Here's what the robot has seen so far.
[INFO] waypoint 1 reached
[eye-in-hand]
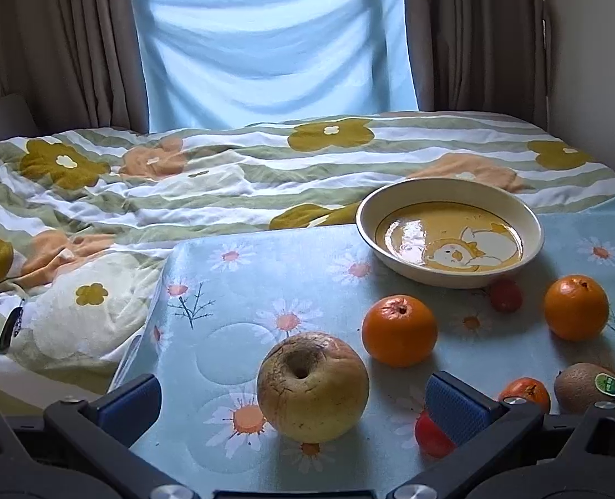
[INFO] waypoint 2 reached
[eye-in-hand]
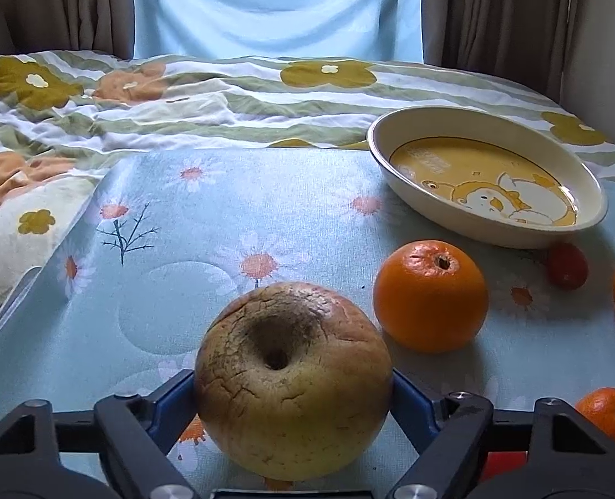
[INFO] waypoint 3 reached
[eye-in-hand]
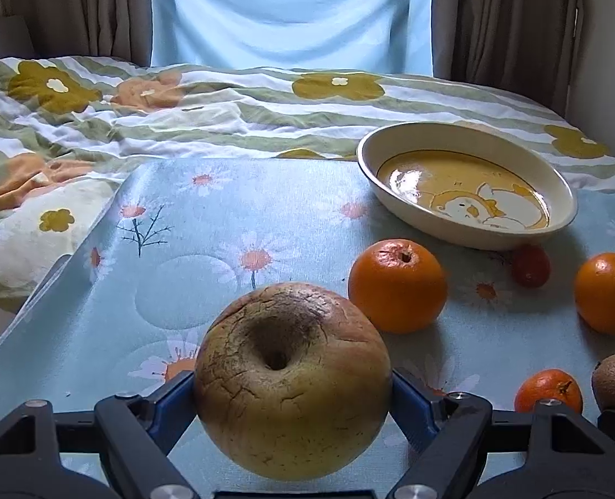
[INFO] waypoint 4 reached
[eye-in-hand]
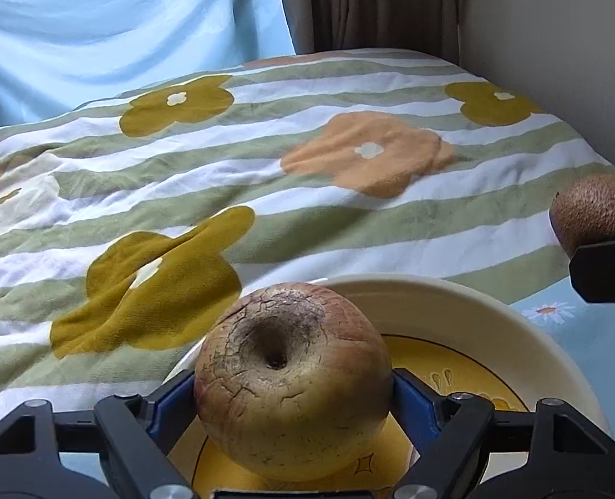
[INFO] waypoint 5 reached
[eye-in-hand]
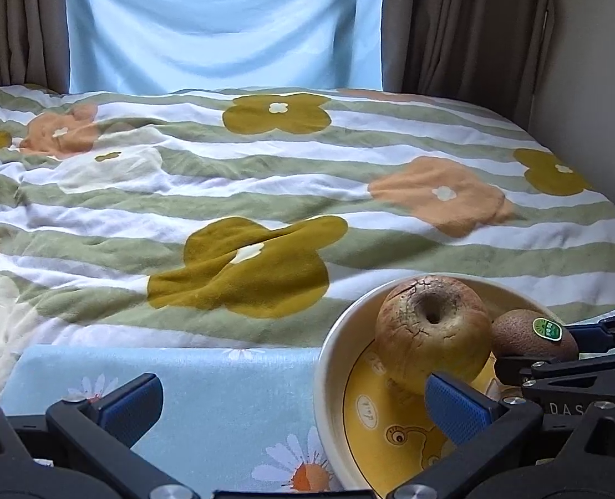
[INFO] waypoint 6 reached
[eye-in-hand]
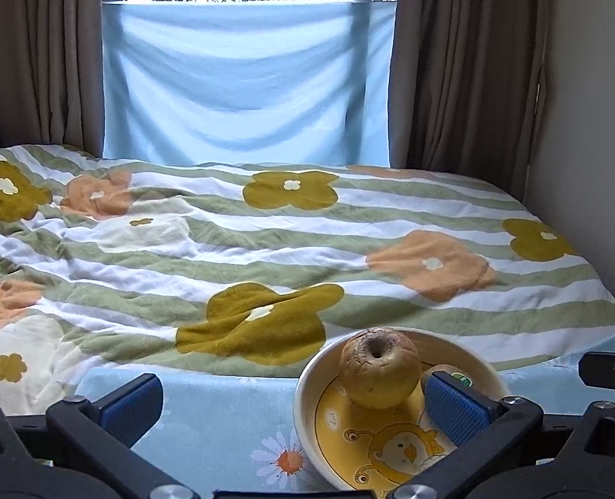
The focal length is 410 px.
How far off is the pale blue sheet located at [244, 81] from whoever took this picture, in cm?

147.2 cm

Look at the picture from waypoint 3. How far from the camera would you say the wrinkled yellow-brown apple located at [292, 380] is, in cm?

11.6 cm

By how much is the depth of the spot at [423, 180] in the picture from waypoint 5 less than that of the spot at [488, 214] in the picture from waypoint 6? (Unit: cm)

34.4 cm

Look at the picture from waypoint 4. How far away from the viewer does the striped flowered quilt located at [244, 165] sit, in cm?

68.8 cm

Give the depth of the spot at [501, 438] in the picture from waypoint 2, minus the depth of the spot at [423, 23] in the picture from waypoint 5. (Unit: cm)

-112.5 cm

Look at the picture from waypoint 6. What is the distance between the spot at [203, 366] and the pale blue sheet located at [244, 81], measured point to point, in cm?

119.1 cm

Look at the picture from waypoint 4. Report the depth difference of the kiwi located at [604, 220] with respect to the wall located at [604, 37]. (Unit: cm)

-55.7 cm

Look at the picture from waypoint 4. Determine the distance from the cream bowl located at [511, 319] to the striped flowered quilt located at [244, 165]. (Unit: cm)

57.8 cm

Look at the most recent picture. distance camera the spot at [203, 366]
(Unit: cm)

61.6 cm

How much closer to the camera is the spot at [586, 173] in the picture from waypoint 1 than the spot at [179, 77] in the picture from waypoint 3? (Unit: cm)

29.5 cm

